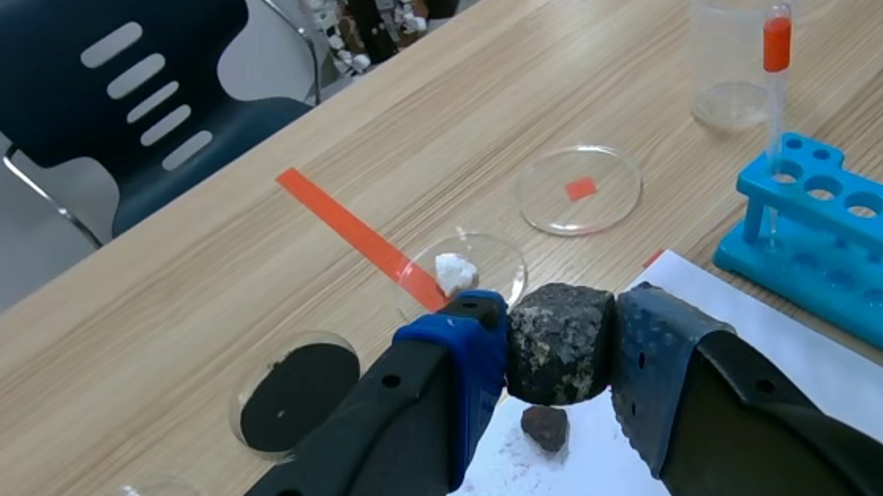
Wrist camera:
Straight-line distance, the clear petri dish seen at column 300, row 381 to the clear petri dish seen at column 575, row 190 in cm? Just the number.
23.9

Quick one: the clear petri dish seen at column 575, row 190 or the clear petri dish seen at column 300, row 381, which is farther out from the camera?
clear petri dish seen at column 575, row 190

